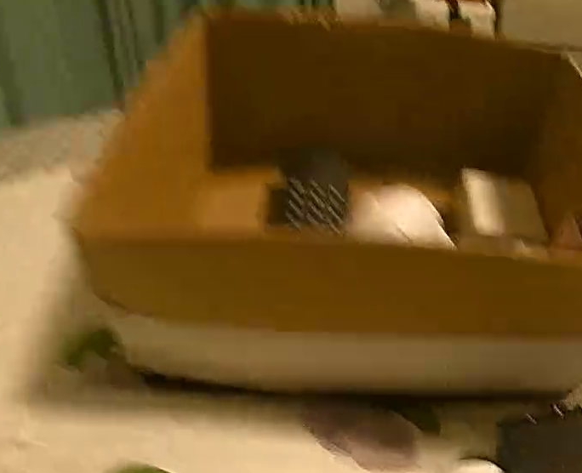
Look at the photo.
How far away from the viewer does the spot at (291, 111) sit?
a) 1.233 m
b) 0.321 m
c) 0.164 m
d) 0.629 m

b) 0.321 m

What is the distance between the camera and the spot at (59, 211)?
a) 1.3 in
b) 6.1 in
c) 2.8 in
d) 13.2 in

d) 13.2 in

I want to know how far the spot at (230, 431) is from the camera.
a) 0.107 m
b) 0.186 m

b) 0.186 m

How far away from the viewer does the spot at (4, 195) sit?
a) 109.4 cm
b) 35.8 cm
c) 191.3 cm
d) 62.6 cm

b) 35.8 cm

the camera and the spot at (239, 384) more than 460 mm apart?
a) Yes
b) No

b) No

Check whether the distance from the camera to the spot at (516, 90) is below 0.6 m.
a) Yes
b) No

a) Yes

